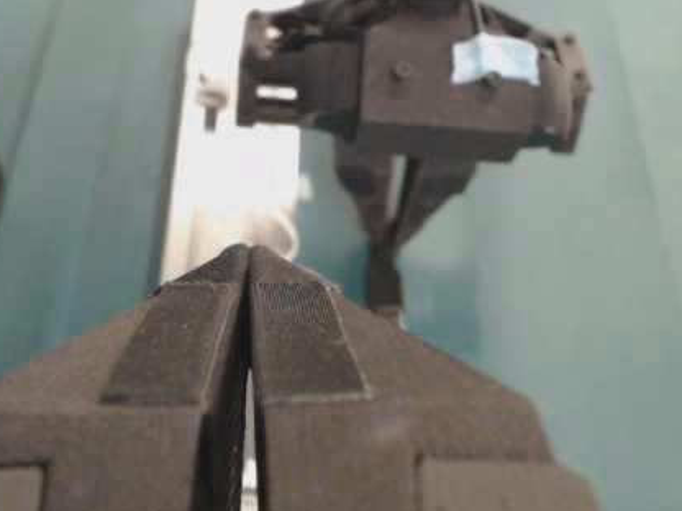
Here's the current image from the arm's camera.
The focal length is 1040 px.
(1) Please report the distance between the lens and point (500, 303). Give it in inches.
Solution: 20.0 inches
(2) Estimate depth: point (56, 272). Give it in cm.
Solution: 49.2 centimetres
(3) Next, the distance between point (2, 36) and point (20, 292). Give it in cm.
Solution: 18.4 centimetres
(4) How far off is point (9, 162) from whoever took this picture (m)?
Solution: 0.532 metres
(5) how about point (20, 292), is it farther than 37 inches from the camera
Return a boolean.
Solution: false
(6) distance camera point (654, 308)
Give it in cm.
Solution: 51.6 centimetres
